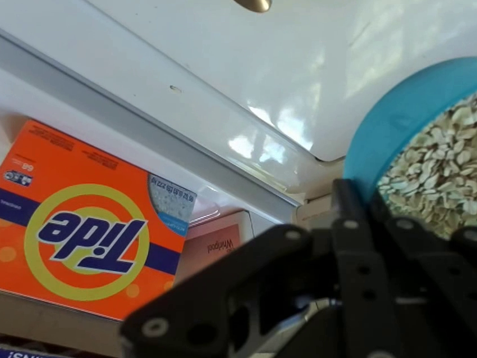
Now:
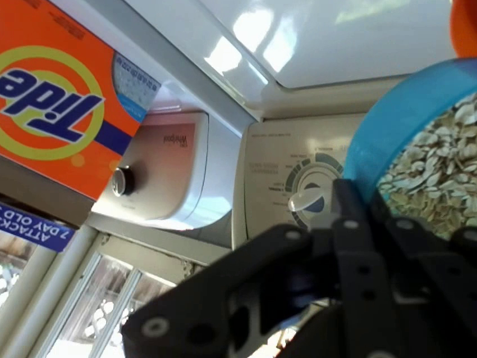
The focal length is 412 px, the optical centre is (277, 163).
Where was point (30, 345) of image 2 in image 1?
out of view
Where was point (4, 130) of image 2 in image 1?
[57, 276]
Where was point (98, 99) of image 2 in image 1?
[141, 223]
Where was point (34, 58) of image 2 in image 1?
[75, 197]
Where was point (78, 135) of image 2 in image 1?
[128, 264]
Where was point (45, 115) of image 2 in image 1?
[94, 251]
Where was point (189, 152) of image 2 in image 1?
hidden
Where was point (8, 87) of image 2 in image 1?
[55, 232]
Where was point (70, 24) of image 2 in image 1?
[103, 157]
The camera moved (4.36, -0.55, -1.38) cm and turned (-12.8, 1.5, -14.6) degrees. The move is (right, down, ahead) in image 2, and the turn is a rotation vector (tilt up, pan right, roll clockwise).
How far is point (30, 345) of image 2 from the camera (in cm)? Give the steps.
Same point in image 1: out of view, so can't triangulate
Depth ~ 113.4 cm
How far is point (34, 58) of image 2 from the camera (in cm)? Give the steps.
Same point in image 1: (75, 197)
Lens distortion: small
Without the rotation = (75, 197) rotated by (12.8, -1.5, 14.6) degrees = (67, 50)
Parallax in x = 67 - 34 = 33 px
Pixels from centre = 67 - 277 = -210 px
Depth = (focal length * move right - pixels from centre * move ahead) / parallax = (412 * 4.36 - (-210) * (-1.38)) / 33 = (1796.32 - 289.8) / 33 = 1506.52 / 33 = 45.7 cm
